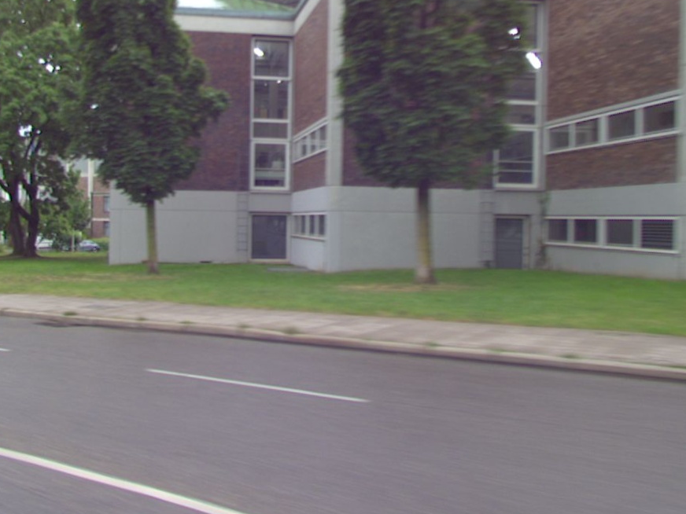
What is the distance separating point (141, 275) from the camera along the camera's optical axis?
1062 inches

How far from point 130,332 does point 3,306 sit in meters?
5.89

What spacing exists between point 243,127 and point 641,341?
71.8 ft

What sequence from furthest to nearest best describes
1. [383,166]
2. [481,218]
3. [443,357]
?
1. [481,218]
2. [383,166]
3. [443,357]

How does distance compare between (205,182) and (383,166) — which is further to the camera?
(205,182)

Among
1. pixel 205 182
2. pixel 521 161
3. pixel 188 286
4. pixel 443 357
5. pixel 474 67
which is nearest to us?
pixel 443 357

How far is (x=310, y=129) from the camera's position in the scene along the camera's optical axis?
2744 centimetres

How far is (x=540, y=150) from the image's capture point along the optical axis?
85.5ft

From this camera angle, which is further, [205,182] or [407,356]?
[205,182]

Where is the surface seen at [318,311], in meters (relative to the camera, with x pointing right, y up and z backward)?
(-0.49, -1.01, -15.10)

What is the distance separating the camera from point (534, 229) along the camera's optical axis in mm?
25824

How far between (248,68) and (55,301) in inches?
573

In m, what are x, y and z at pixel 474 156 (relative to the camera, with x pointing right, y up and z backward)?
(2.93, 2.20, -17.78)

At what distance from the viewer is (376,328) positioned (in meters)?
13.1

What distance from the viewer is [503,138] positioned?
18.4m

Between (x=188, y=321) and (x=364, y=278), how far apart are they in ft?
32.1

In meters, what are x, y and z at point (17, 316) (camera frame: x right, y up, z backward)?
(-6.86, -1.22, -16.12)

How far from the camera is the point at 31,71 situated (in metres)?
33.2

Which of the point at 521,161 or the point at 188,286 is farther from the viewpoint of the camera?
the point at 521,161

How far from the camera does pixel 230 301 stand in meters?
17.1

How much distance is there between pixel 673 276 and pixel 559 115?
286 inches

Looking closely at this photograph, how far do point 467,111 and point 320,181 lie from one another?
9.18 meters

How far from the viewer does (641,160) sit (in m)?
20.9
